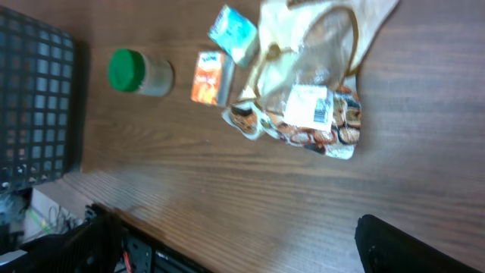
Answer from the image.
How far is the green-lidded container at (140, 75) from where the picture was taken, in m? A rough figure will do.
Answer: Somewhere near 0.37 m.
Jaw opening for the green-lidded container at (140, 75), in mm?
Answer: About 59 mm, judging by the image.
